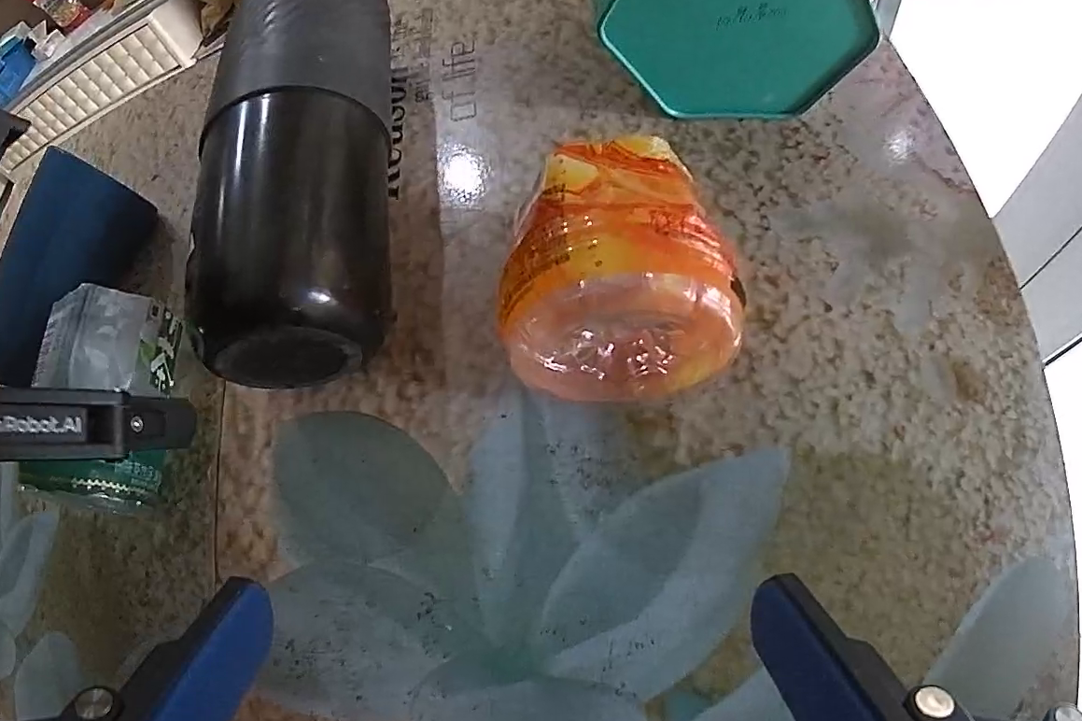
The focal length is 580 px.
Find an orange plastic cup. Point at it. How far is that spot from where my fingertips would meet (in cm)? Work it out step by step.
Where the fingertips would meet: pixel (520, 572), depth ≈ 12.9 cm
Orange plastic cup: pixel (618, 276), depth ≈ 12.0 cm
Ahead = object depth − fingertip depth = 12.0 − 12.9 = -0.9 cm
Right of the fingertips ≈ 2.1 cm
Down from the fingertips ≈ -6.6 cm
Straight-line distance = √(ahead² + right² + down²) = √((-0.9)² + 2.1² + (-6.6)²) = 7.0 cm
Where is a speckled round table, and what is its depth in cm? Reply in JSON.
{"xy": [837, 435], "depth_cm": 16.2}
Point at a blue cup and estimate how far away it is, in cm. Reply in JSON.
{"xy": [63, 258], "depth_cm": 19.9}
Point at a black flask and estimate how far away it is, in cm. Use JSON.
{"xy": [291, 183], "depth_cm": 14.9}
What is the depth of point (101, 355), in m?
0.17
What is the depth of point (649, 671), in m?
0.15
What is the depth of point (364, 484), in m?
0.19
